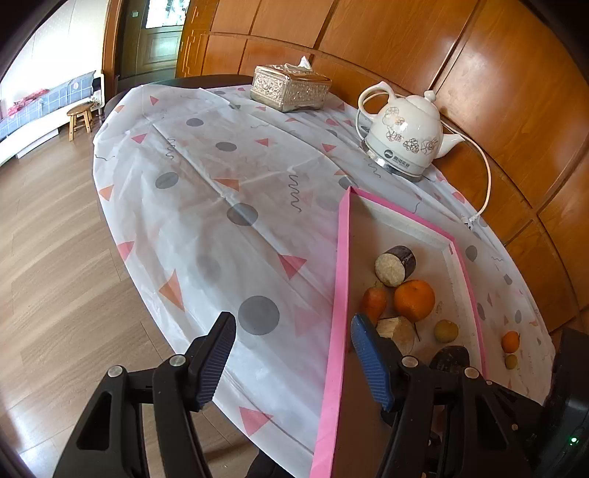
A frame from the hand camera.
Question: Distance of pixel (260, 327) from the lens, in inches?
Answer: 6.3in

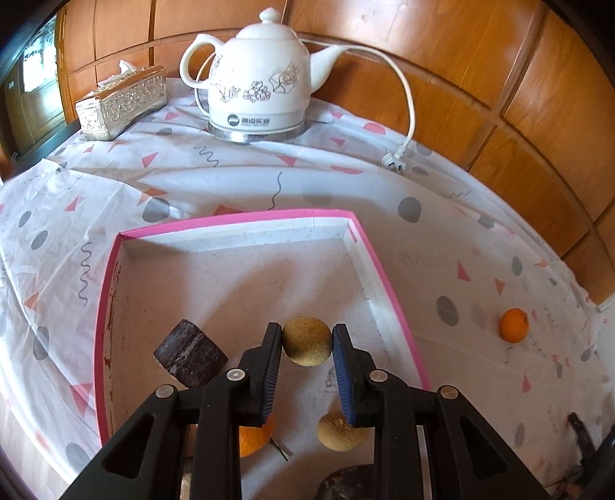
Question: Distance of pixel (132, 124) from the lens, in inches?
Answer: 11.2in

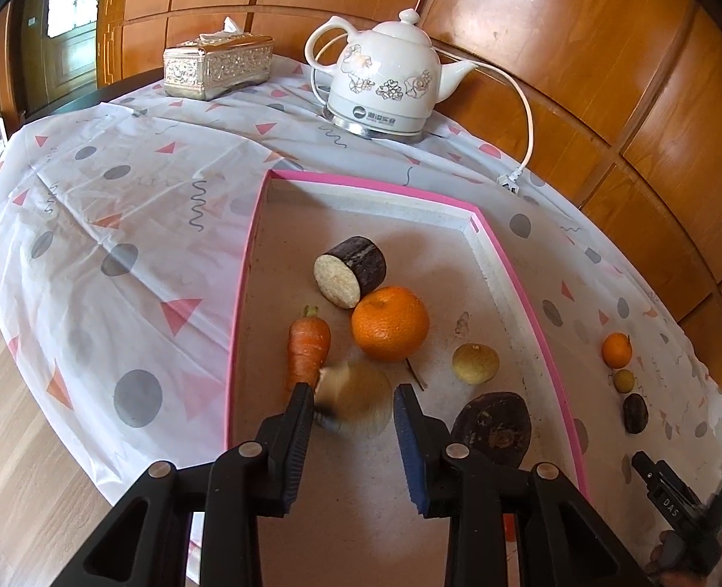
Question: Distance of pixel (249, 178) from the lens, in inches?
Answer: 9.8in

